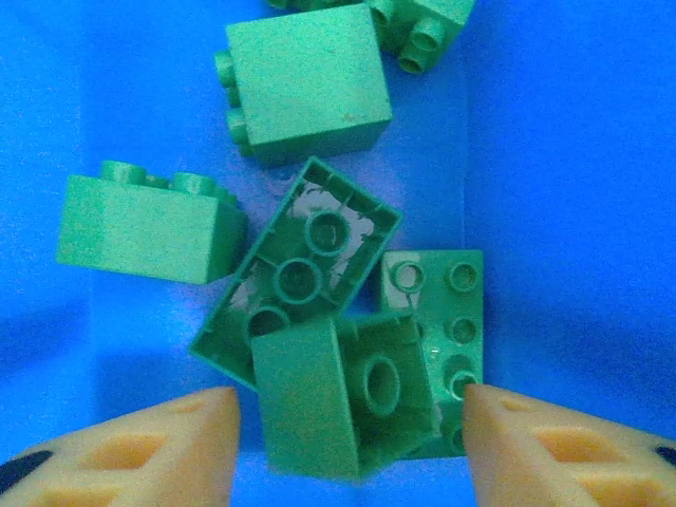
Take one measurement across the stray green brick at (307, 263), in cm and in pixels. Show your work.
True span ≈ 6.2 cm
Endpoints: (233, 377), (358, 187)
Apparent span = √((358 - 233)² + (377 - 187)²) = 227 px
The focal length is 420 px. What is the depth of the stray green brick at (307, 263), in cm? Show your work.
Depth = focal length · true span / apparent span = 420 · 6.2 / 227 = 11.5 cm
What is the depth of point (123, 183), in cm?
8.6
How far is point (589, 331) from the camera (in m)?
0.086
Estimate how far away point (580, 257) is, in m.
0.089
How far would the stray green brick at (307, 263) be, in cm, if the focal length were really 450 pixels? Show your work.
Depth = focal length · true span / apparent span = 450 · 6.2 / 227 = 12.3 cm
